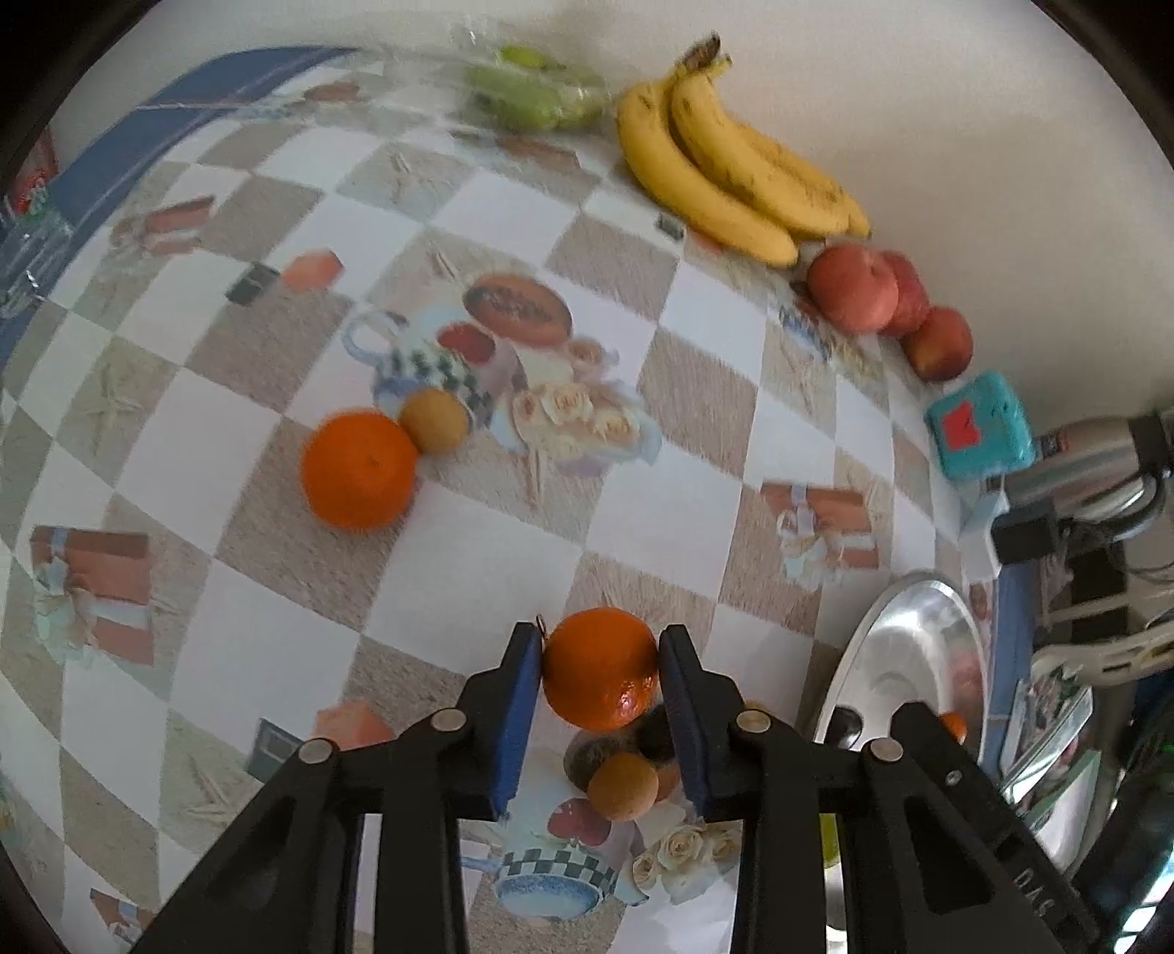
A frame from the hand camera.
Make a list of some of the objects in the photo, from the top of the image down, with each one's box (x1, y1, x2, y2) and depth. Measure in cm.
yellow banana bunch: [617, 65, 798, 267]; 22.2 cm
yellow banana bunch: [738, 124, 872, 238]; 25.8 cm
red peach: [806, 244, 899, 335]; 25.1 cm
red peach: [879, 251, 930, 338]; 28.5 cm
red peach: [901, 306, 973, 382]; 30.5 cm
small light brown ball: [398, 387, 470, 455]; 14.6 cm
silver metal bowl: [814, 572, 988, 950]; 24.3 cm
small light brown ball: [587, 752, 660, 822]; 13.8 cm

